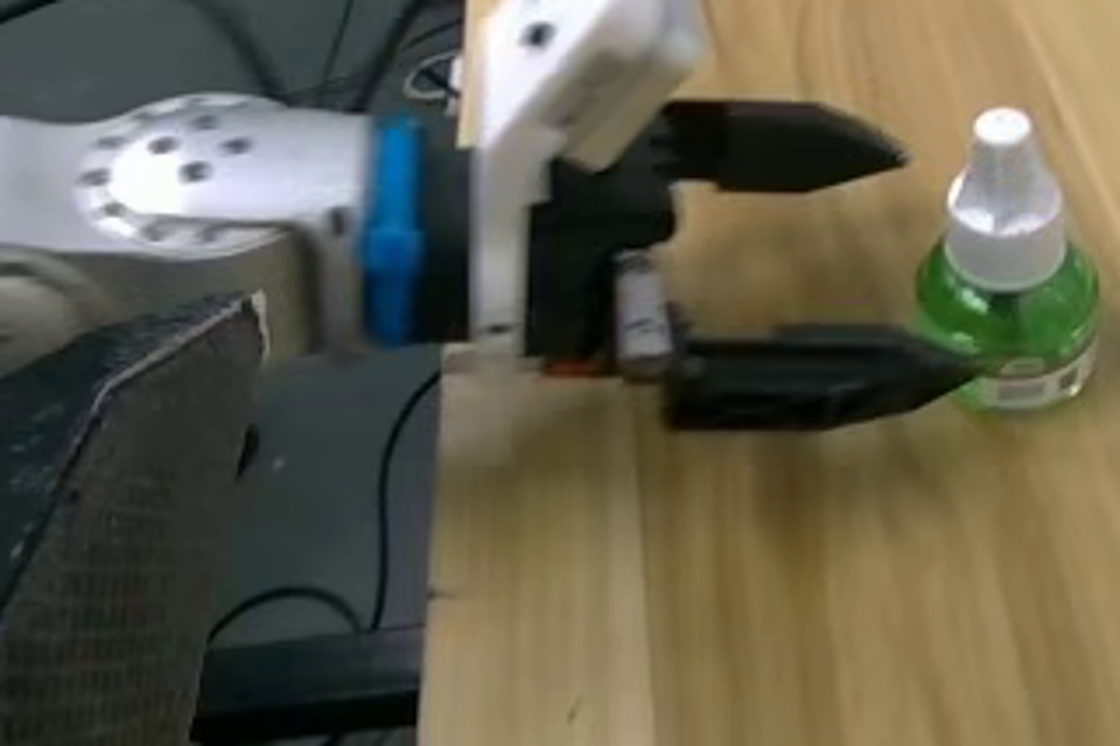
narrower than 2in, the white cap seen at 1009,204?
Yes.

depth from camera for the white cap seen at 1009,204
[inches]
The distance between the lens and the white cap seen at 1009,204 is 12.2in.

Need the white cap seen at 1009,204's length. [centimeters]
Lengthwise, the white cap seen at 1009,204 comes in at around 4.3cm.

